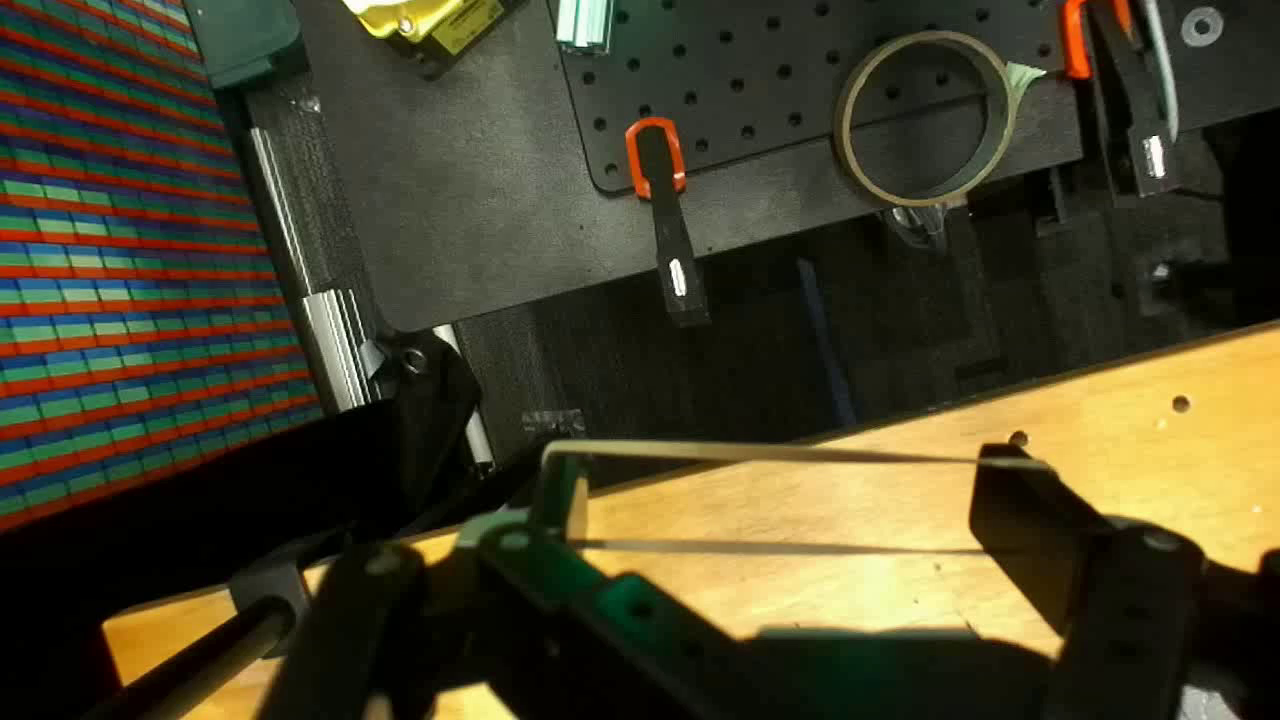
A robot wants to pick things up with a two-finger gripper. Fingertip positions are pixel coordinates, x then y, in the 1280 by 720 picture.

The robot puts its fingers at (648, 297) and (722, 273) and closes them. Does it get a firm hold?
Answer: Yes

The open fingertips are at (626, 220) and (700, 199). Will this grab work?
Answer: Yes

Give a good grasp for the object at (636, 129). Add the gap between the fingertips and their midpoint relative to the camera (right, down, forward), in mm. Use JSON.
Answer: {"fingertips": [[637, 228], [706, 214]], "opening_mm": 39, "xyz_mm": [15, -78, 402]}

